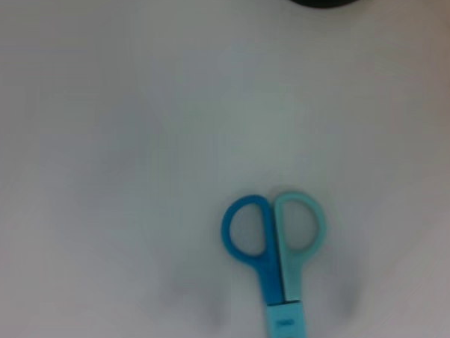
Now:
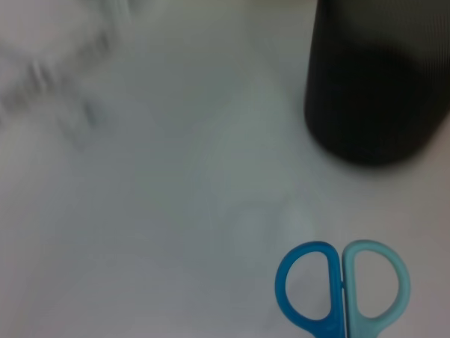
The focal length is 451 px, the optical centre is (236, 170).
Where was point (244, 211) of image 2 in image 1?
[185, 52]
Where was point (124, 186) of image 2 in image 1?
[46, 22]
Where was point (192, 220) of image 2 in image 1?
[128, 61]
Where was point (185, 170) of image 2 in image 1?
[117, 3]
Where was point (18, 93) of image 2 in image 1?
out of view
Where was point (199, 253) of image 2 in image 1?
[138, 97]
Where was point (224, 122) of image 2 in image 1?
out of view
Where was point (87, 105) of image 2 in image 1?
out of view
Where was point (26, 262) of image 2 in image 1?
out of view
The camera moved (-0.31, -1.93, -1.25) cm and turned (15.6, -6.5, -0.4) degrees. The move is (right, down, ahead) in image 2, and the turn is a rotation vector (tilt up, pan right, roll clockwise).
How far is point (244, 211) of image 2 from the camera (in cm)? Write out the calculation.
Same point in image 1: (185, 52)
Lens distortion: small
Without the rotation = (185, 52) rotated by (-15.6, 6.5, 0.4) degrees = (238, 178)
Disparity in y = 178 − 211 = -33 px
Pixels from centre = 178 − 170 = 8 px
Depth = (focal length × move down − pixels from centre × move ahead) / disparity = (451 × (-1.93) − 8 × (-1.25)) / (-33) = (-870.43 − (-10)) / (-33) = -860.43 / (-33) = 26.1 cm
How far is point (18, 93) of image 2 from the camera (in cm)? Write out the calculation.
Same point in image 1: out of view, so can't triangulate
Estimated depth ≈ 29.5 cm
